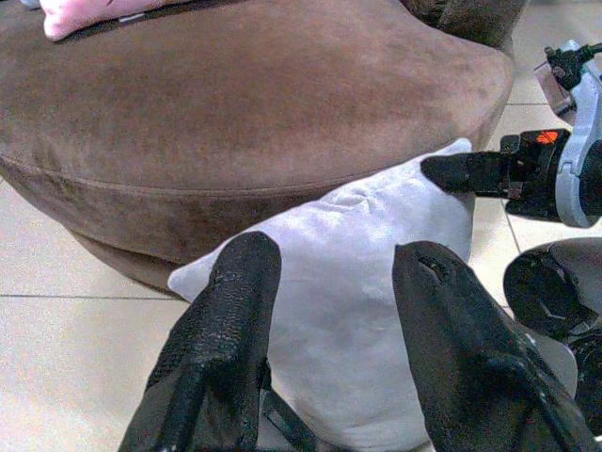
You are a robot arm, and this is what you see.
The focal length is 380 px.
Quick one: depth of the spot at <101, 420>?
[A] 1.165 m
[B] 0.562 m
B
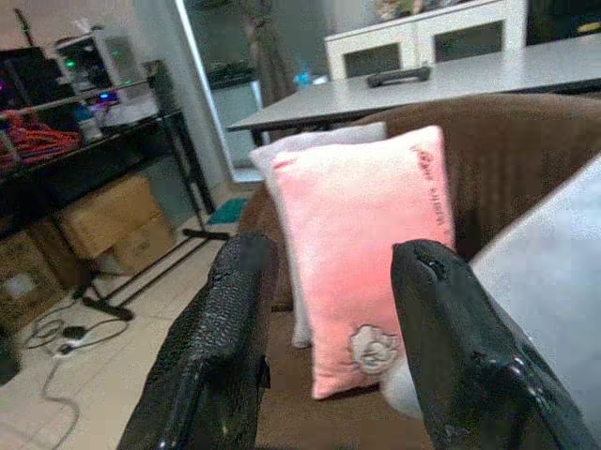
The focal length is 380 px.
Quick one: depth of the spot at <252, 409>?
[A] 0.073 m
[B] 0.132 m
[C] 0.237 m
A
